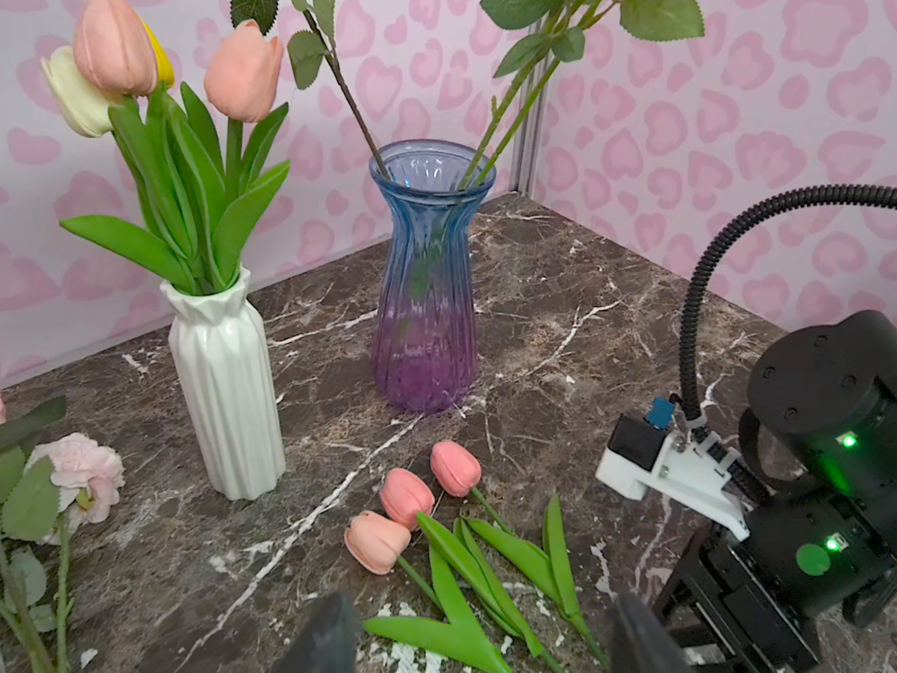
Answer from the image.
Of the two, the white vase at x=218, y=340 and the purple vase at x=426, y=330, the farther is the purple vase.
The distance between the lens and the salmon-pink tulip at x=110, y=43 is 10.3 inches.
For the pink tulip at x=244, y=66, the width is 1.3 inches.
